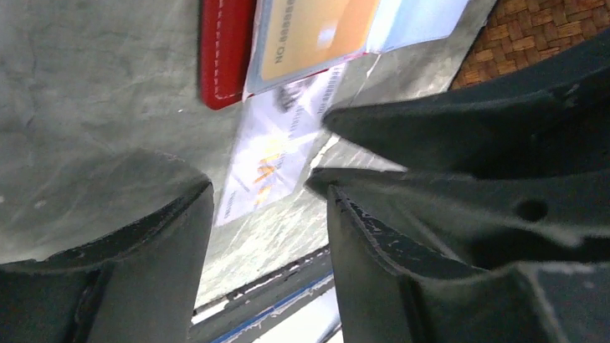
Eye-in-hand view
Query: Suppose you trimmed away the right half of the picture. Would most of the woven basket at (x=553, y=10) remain?
Result: no
Query: If the image centre were the origin and the x-axis pointed right, would the woven basket at (x=553, y=10)'s x value be negative or positive?
Result: positive
